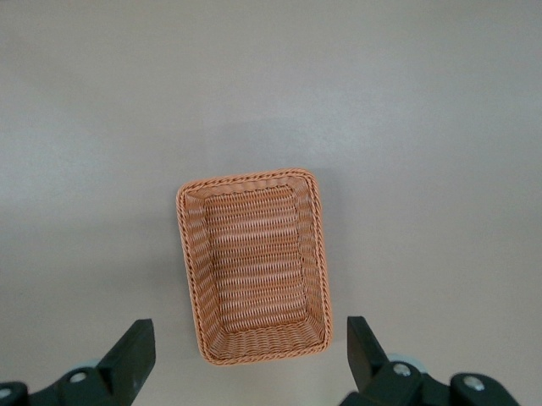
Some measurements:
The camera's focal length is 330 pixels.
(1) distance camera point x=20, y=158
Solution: approximately 60.6 cm
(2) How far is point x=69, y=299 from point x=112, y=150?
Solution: approximately 30.4 cm
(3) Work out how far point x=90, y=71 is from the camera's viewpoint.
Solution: approximately 58.8 cm
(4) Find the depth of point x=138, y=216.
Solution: approximately 62.1 cm
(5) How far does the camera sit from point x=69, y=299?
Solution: approximately 63.7 cm
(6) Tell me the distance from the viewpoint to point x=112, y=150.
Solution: approximately 60.6 cm
